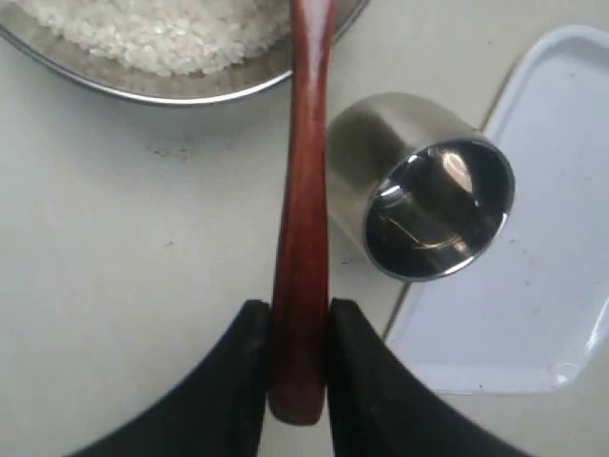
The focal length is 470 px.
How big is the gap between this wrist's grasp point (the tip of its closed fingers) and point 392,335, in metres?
0.215

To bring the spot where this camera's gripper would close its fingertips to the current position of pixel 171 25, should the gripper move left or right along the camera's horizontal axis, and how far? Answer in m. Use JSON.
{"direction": "left", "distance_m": 0.044}

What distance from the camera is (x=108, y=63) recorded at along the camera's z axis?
0.161 metres

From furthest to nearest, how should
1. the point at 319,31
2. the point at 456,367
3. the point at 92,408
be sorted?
the point at 456,367 > the point at 92,408 > the point at 319,31

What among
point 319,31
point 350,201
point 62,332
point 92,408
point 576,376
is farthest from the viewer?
point 576,376

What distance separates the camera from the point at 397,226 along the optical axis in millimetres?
227

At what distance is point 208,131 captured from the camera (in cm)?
22.8

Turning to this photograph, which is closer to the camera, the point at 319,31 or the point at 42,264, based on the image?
the point at 319,31

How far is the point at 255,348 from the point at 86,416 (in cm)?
25.5

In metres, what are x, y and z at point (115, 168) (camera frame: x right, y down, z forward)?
(-0.089, -0.019, 0.224)

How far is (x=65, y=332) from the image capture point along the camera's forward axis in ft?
0.848

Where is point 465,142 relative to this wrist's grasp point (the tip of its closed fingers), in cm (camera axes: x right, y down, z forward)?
(6.3, -5.7, 6.0)

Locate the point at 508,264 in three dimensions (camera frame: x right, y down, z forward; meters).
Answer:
(0.140, 0.038, 0.322)

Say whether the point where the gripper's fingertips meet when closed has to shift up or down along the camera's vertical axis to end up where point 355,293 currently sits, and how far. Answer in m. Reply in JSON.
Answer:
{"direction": "down", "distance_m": 0.023}

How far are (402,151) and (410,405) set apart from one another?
0.118 metres

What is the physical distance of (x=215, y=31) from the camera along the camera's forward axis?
0.543 feet

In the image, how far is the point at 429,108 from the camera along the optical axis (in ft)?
0.674

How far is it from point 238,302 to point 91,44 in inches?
6.62

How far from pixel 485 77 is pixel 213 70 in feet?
0.510

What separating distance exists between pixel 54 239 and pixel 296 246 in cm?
17.6

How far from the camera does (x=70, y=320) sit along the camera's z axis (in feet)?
0.840

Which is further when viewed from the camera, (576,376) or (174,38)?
(576,376)

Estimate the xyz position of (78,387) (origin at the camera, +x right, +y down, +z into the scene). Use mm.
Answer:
(-132, 104, 278)

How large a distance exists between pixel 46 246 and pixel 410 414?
0.713 ft

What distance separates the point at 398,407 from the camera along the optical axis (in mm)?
72

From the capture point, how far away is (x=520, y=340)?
0.365 metres

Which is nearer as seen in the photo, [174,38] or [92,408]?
[174,38]
